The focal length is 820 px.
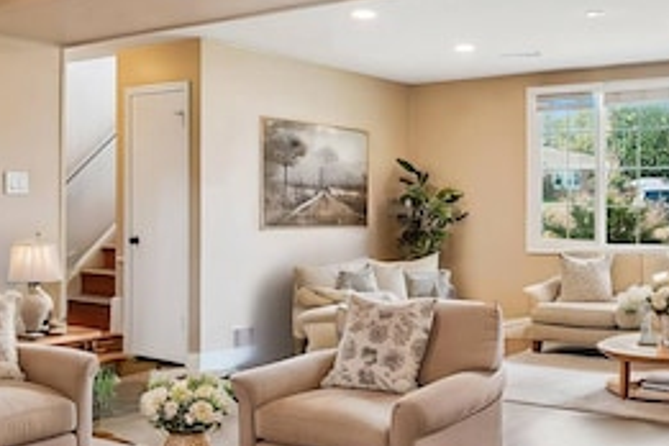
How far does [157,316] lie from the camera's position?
6.55 meters

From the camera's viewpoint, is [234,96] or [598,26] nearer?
[598,26]

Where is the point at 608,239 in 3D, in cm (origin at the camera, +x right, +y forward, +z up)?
(249, 717, -15)

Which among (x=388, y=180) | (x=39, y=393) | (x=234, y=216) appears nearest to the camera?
(x=39, y=393)

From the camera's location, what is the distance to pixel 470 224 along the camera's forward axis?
7.92 metres

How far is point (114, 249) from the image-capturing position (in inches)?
296

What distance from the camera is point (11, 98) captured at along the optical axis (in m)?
4.85

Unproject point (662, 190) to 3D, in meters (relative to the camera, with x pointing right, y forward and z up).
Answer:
(2.88, 6.88, 0.28)

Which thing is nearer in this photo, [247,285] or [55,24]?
[55,24]

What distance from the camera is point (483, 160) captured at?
7790 millimetres

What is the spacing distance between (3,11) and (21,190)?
3.66 ft

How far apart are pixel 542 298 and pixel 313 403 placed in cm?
387

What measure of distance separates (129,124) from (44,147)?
5.90 ft

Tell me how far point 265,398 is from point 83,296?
14.3ft

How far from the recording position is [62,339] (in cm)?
457

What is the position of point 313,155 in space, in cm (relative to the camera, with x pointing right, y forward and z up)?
(-15, 709, 58)

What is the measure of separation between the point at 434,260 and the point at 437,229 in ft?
1.33

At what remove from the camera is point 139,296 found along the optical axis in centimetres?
670

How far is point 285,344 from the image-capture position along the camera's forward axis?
22.4 ft

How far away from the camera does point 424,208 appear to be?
25.2 ft

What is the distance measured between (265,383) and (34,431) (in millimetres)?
1040

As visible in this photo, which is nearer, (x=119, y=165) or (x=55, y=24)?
(x=55, y=24)

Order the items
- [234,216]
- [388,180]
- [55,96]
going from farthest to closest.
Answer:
[388,180], [234,216], [55,96]
